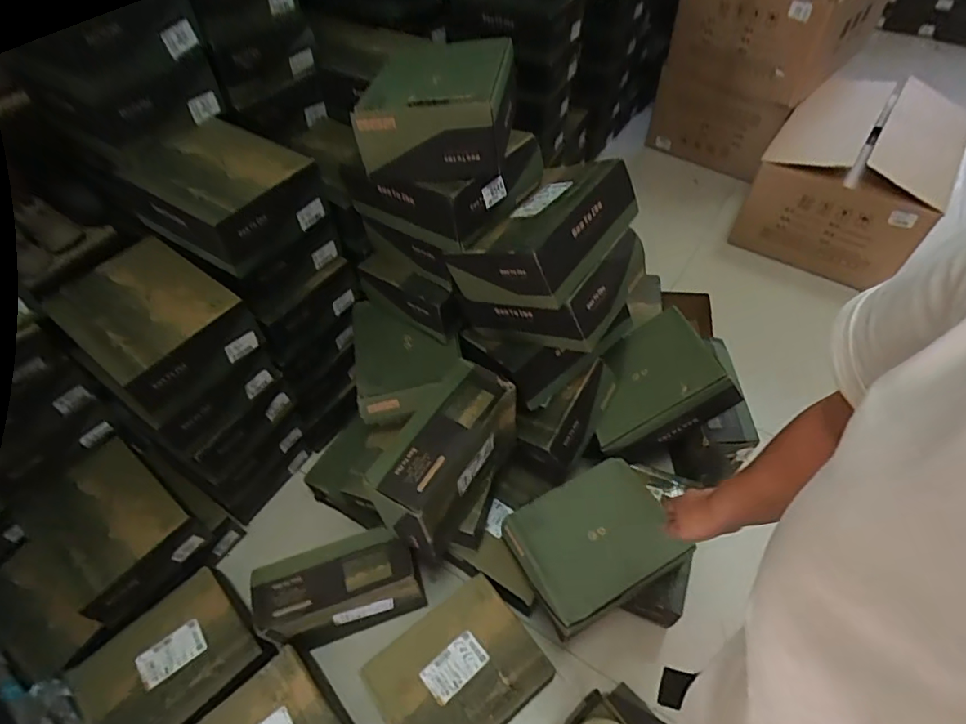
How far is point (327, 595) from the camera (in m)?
1.124
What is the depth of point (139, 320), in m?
0.999
